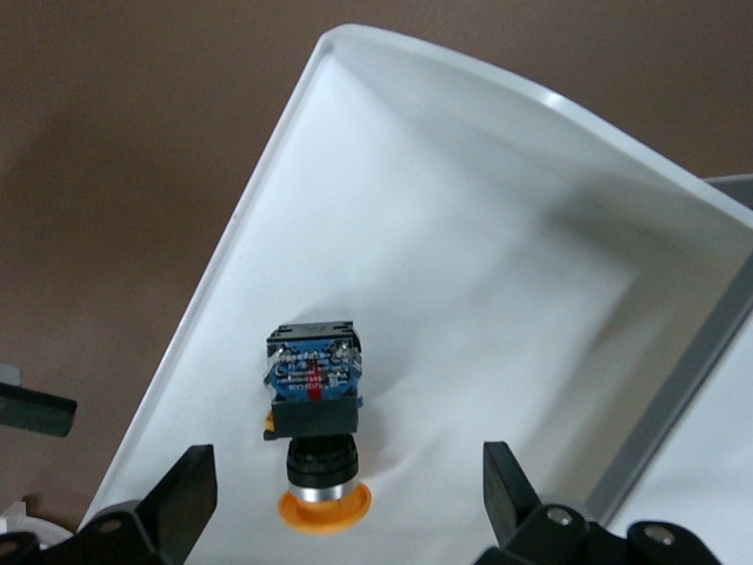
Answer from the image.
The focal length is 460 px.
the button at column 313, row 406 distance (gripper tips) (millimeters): 21
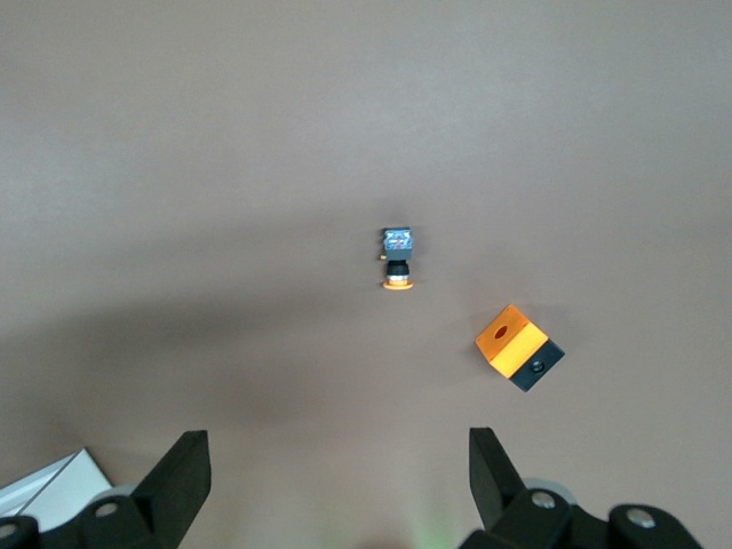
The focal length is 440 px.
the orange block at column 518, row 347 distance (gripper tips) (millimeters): 424
